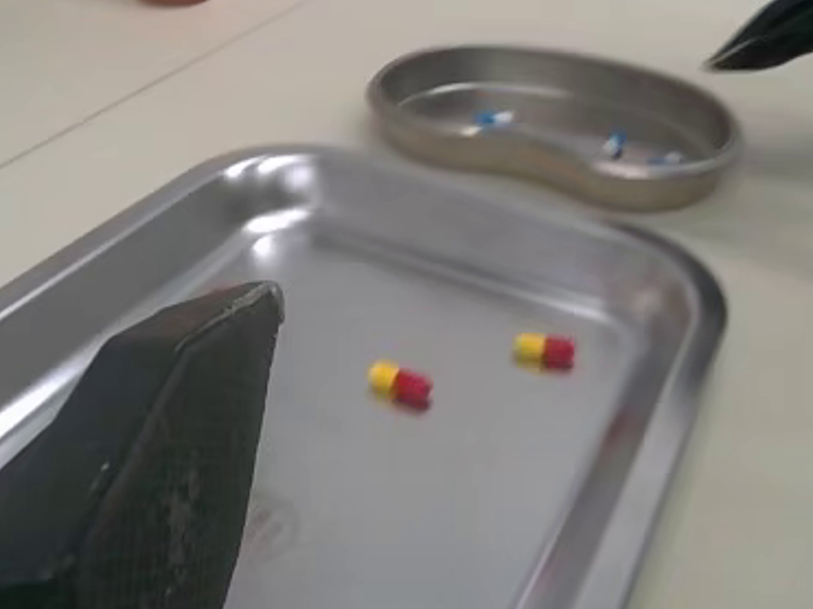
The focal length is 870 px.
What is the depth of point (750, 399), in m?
0.279
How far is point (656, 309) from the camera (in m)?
0.295
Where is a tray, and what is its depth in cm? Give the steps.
Location: (623, 139)
Endpoints: (378, 76), (733, 165)
Size in the image = sqrt((733 - 378)**2 + (165 - 76)**2) = 366 px
Actual size ~ 17.4 cm
Depth = focal length * actual size / size in the image = 870 * 17.4 / 366 = 41.4 cm
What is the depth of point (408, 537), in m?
0.227
